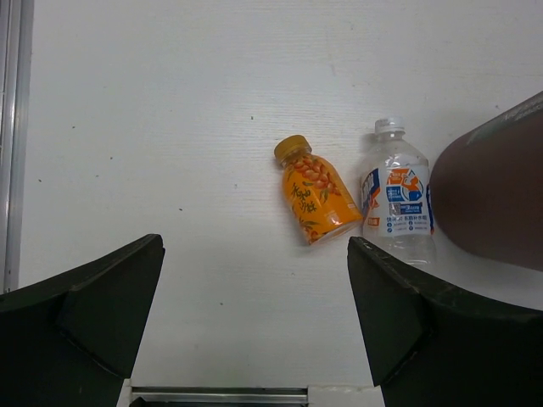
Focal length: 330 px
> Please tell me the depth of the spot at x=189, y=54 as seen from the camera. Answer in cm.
about 40.4cm
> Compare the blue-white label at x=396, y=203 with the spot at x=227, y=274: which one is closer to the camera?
the blue-white label at x=396, y=203
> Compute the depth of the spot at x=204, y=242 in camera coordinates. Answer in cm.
about 39.2cm
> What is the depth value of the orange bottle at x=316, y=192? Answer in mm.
about 331mm
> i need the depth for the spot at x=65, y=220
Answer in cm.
about 39.1cm
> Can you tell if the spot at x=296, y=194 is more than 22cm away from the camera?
yes
